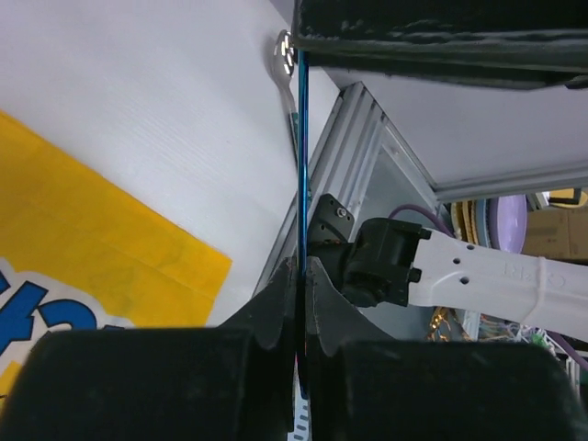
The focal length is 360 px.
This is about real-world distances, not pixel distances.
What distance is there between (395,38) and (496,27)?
0.067 ft

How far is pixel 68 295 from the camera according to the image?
274mm

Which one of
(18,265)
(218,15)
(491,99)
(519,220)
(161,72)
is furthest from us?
(519,220)

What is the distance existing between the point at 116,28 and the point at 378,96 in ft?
1.33

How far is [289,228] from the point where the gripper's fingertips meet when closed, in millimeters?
299

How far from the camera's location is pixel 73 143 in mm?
285

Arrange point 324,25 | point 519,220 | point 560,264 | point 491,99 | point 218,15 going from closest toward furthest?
point 324,25
point 560,264
point 218,15
point 491,99
point 519,220

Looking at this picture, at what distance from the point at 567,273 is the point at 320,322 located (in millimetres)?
311

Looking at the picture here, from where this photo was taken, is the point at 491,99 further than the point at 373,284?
Yes

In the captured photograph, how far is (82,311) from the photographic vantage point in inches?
11.00

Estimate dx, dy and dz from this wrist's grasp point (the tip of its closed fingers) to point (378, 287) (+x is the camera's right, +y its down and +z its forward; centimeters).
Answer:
(7.6, 4.5, 19.9)

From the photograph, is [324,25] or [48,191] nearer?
[324,25]

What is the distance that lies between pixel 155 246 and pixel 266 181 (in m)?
0.15

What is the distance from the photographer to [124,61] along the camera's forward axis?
31.9cm

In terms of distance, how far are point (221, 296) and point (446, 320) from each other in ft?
1.62

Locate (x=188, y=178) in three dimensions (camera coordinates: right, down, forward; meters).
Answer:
(-0.109, -0.042, 0.354)

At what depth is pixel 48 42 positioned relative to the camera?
0.914 feet

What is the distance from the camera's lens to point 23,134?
0.26 m

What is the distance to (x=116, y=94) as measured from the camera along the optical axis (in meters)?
0.31

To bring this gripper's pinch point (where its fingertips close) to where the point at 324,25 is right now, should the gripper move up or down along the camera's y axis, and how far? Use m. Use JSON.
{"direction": "up", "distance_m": 0.061}

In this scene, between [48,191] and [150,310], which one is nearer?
[48,191]

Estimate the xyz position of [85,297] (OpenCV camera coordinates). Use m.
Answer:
(-0.169, 0.060, 0.282)

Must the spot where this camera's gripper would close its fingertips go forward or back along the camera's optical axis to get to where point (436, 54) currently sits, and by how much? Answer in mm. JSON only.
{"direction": "back", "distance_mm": 73}

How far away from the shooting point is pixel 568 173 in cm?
56.5

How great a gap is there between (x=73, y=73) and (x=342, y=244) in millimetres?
306

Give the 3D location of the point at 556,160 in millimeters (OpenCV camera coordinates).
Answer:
(412, -97, 568)

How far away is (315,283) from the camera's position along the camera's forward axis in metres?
0.11
